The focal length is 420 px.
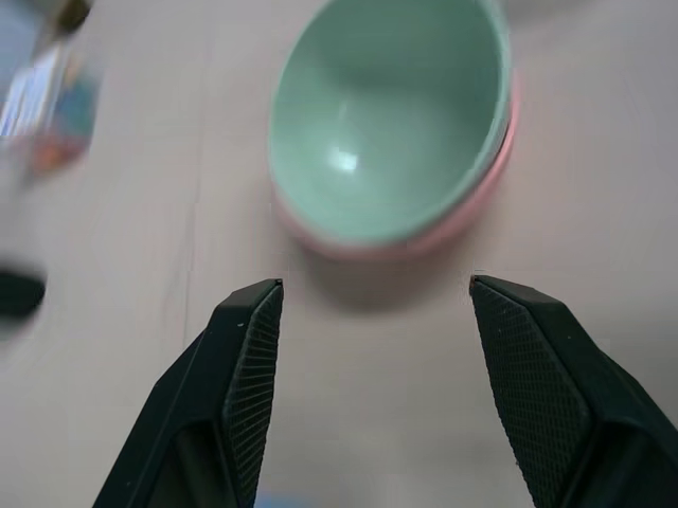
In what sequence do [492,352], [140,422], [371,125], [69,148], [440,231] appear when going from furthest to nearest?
[69,148]
[371,125]
[440,231]
[492,352]
[140,422]

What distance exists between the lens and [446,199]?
0.591 feet

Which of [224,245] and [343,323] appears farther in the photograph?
[224,245]

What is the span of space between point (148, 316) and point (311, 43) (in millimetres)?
247

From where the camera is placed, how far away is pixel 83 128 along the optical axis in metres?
0.489

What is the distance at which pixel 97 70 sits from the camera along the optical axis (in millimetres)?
511

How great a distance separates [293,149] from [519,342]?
0.199 meters

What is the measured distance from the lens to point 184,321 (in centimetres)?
32.1

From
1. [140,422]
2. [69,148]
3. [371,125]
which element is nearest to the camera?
[140,422]

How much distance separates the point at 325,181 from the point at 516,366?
0.617 feet

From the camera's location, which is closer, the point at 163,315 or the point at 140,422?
the point at 140,422

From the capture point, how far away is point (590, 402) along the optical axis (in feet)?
0.193

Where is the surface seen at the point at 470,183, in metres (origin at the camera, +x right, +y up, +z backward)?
(0.056, 0.031, -0.177)

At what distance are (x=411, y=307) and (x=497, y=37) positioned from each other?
13.4 cm

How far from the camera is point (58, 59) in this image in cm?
46.9

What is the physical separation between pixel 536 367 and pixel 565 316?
0.035ft

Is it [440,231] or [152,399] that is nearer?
[152,399]

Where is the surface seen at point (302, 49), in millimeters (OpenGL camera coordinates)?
(-20, 119, -238)

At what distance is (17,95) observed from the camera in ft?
1.599

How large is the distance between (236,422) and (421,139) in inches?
8.52

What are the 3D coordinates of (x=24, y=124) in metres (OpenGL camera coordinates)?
(-0.362, 0.154, -0.479)

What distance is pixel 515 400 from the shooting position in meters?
0.079

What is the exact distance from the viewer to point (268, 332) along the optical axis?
83 mm
